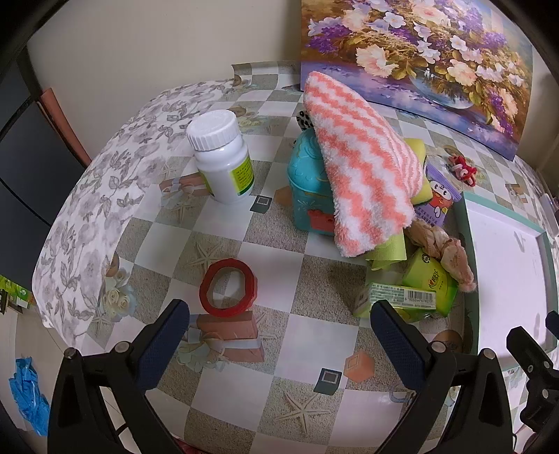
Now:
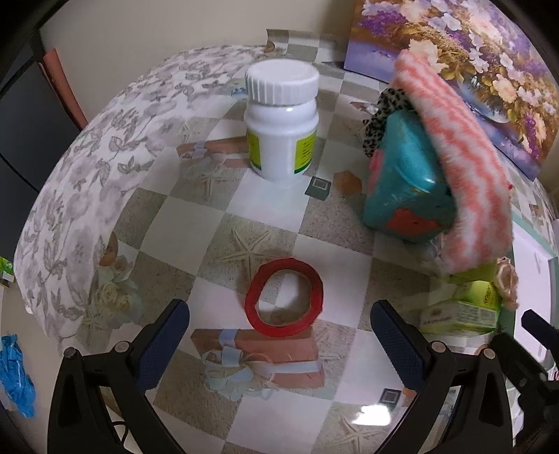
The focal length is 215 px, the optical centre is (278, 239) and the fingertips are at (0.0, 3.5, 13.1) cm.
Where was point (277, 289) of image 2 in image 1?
[226, 283]
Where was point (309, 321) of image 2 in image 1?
[244, 304]
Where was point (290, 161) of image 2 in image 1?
[233, 187]
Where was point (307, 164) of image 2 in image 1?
[247, 187]
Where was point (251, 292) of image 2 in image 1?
[203, 285]
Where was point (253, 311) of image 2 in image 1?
[205, 298]
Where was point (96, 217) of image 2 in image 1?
[102, 241]
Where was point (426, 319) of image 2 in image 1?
[357, 303]
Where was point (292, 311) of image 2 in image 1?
[235, 299]
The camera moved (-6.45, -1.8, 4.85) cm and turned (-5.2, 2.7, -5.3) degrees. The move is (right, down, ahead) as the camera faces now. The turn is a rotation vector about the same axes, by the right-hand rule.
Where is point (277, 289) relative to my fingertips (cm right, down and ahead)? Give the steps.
In image 1: (226, 283)
Lens distortion: small
Corrected for the turn = (226, 283) rotated by (5.2, -2.7, 5.3) degrees = (213, 258)
Disparity in x = 213 − 277 = -64 px
Pixels from centre = 213 − 278 = -65 px
Depth = (focal length × move right − pixels from centre × move ahead) / disparity = (215 × (-6.45) − (-65) × 4.85) / (-64) = (-1386.75 − (-315.25)) / (-64) = -1071.5 / (-64) = 16.7 cm
Right of the camera = (x − centre x) × depth / focal length = (277 − 278) × 16.7 / 215 = -0.1 cm
Down from the camera = (y − centre y) × depth / focal length = (289 − 239) × 16.7 / 215 = 3.9 cm
Offset = (right, down, depth) − fingertips = (-0.1, 3.9, 16.7) − (0.0, 3.5, 13.1) = (-0.1, 0.4, 3.6) cm
Is that point where the fingertips would close? no
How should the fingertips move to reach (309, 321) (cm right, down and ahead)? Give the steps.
In image 1: (244, 304)
Lens distortion: small
Corrected for the turn = (244, 304) rotated by (5.2, -2.7, 5.3) degrees = (230, 280)
Disparity in x = 230 − 309 = -79 px
Pixels from centre = 230 − 278 = -48 px
Depth = (focal length × move right − pixels from centre × move ahead) / disparity = (215 × (-6.45) − (-48) × 4.85) / (-79) = (-1386.75 − (-232.8)) / (-79) = -1153.95 / (-79) = 14.6 cm
Right of the camera ≈ 2.2 cm
Down from the camera ≈ 5.9 cm
Offset = (right, down, depth) − fingertips = (2.2, 5.9, 14.6) − (0.0, 3.5, 13.1) = (2.2, 2.4, 1.5) cm
Is that point where the fingertips would close? no
